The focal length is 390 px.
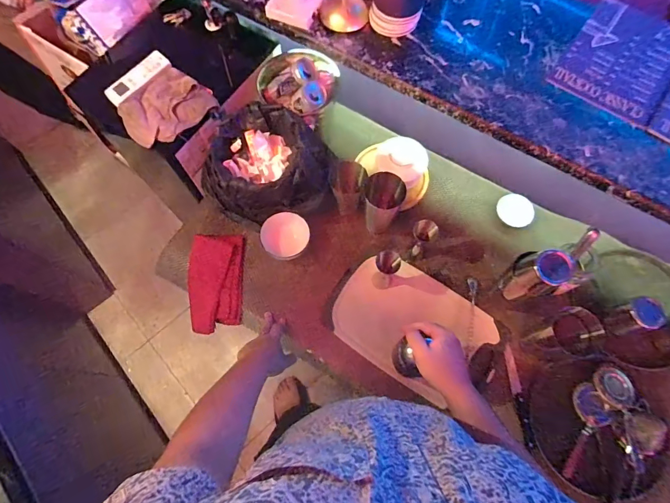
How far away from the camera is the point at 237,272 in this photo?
3.113 ft

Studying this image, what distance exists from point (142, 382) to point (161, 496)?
155.7 cm

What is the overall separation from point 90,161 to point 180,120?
55.67 inches

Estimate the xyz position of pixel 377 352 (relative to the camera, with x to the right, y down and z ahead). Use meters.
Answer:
(0.096, 0.224, 0.874)

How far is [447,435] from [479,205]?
70.4cm

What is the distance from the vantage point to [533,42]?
846 mm

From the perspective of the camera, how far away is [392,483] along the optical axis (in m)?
0.338

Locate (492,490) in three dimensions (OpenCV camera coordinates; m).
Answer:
(0.130, 0.197, 0.323)

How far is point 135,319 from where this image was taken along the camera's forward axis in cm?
176.8

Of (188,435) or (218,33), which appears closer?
(188,435)

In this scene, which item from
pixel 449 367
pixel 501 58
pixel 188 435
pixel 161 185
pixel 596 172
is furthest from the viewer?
pixel 161 185

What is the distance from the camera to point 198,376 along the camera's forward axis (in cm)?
167.1

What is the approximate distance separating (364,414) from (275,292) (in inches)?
19.61

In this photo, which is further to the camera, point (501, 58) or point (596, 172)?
point (501, 58)

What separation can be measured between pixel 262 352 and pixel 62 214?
6.025 feet

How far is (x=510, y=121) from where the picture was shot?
769 mm

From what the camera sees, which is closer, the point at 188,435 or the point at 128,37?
the point at 188,435

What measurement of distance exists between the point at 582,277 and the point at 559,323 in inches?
5.37

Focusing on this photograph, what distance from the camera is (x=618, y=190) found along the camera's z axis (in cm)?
73.1

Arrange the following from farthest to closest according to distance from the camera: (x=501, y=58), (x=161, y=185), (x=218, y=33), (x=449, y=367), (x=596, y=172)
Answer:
(x=161, y=185) > (x=218, y=33) > (x=501, y=58) > (x=596, y=172) > (x=449, y=367)

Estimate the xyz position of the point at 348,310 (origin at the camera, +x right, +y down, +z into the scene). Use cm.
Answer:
(3.2, 13.8, 91.0)

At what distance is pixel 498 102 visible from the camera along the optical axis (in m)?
0.782

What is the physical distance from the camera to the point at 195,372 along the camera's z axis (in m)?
1.674
